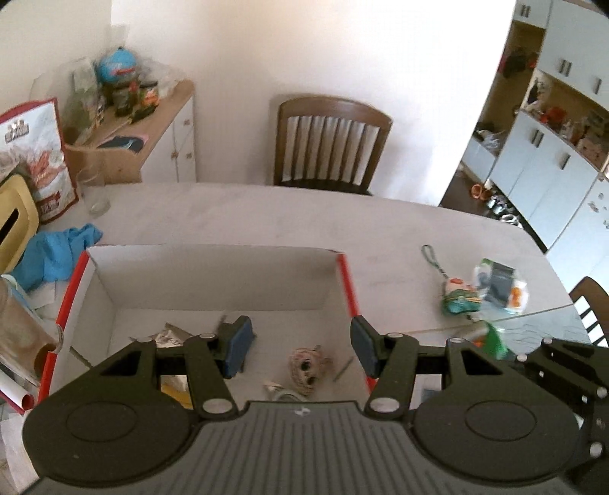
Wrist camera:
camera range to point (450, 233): 52.0 cm
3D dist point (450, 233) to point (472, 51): 96.1 cm
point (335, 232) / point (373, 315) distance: 16.0 cm
